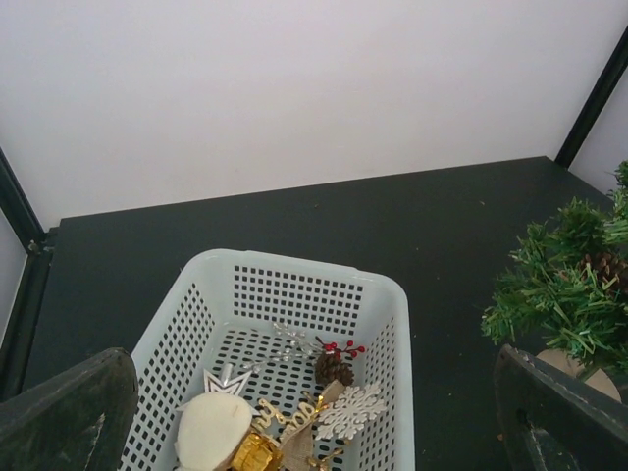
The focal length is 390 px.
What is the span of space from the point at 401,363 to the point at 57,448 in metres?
0.349

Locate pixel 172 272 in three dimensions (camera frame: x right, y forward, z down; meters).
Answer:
(-0.220, 0.590, 0.052)

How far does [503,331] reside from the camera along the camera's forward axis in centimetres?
37.2

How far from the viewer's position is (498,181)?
86.2 cm

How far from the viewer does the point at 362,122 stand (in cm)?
74.2

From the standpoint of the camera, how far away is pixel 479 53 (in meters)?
0.726

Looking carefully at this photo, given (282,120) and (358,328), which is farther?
(282,120)

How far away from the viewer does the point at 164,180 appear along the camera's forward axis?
0.685m

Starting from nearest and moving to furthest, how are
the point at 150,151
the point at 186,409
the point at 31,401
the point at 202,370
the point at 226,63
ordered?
the point at 31,401, the point at 186,409, the point at 202,370, the point at 226,63, the point at 150,151

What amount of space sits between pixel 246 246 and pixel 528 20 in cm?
67.1

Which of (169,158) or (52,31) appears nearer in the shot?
(52,31)

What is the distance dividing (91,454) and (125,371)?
0.017 meters

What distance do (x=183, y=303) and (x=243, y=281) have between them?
8.4cm

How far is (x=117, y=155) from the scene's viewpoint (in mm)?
630

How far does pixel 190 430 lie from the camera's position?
38.5 centimetres

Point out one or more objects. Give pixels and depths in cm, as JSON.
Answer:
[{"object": "white round ornament", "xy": [211, 432], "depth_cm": 38.1}, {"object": "white snowflake", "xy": [352, 412], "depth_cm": 38.9}, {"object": "gold gift", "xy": [253, 453], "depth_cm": 35.7}]

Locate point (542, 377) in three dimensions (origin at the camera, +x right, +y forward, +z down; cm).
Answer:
(4.5, 7.6, 2.8)

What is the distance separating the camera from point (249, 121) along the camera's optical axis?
0.667m
